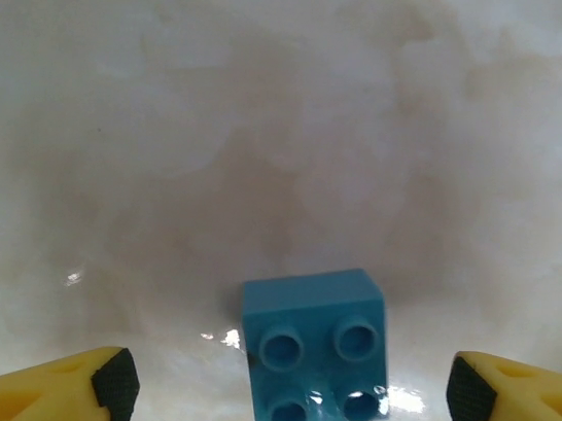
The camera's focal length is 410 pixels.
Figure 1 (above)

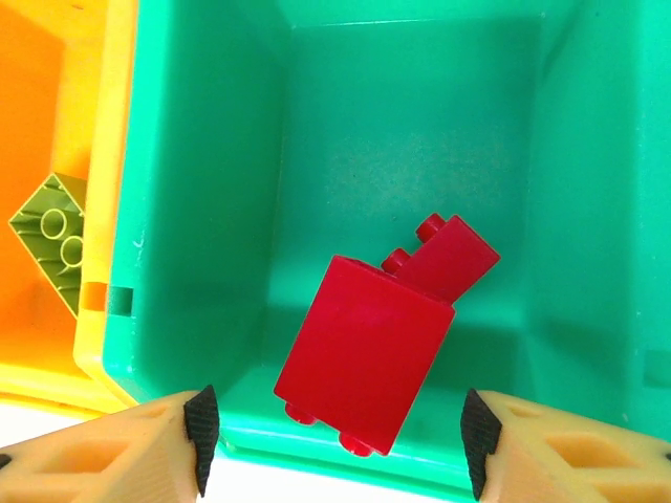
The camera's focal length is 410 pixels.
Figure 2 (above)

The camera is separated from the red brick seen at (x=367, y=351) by 0.102 meters.
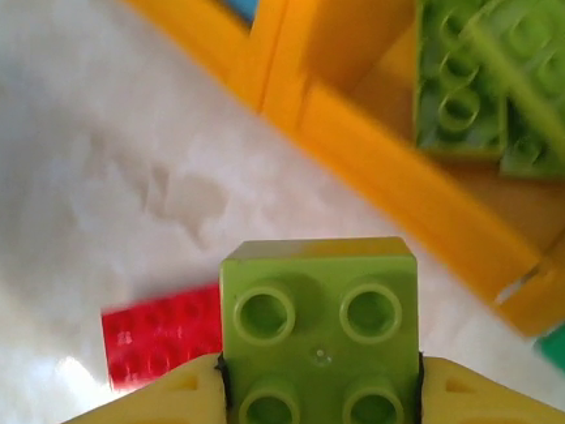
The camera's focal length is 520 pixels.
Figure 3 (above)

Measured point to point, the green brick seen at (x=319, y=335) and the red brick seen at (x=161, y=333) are 0.128 meters apart.
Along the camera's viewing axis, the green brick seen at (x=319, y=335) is 0.085 meters out.
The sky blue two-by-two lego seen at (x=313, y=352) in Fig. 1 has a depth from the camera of 0.088 meters.
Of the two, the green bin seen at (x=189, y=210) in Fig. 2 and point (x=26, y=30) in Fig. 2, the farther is point (x=26, y=30) in Fig. 2.
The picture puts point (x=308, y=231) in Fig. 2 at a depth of 0.168 meters.
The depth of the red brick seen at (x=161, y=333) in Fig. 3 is 0.199 meters.
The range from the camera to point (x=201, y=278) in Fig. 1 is 0.104 meters.
